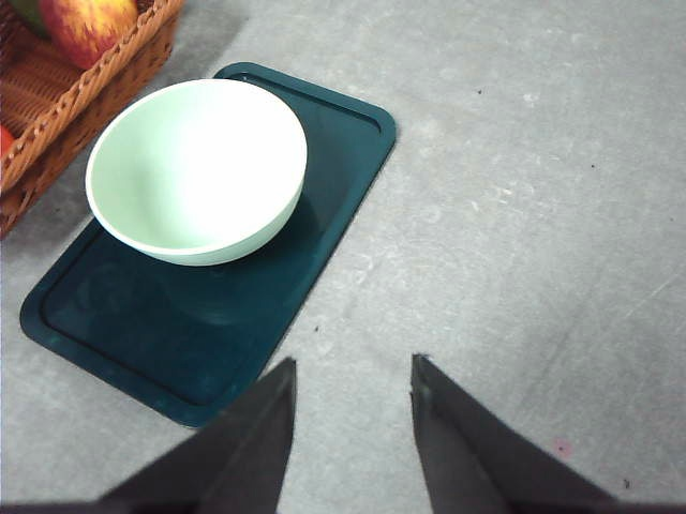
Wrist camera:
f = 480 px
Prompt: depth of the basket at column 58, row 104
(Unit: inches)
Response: 12.0 in

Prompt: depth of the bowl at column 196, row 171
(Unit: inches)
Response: 13.8 in

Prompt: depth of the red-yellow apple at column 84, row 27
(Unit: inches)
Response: 14.0 in

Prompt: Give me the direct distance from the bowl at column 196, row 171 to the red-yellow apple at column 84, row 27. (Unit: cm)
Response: 13.6 cm

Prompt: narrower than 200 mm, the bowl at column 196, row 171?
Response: yep

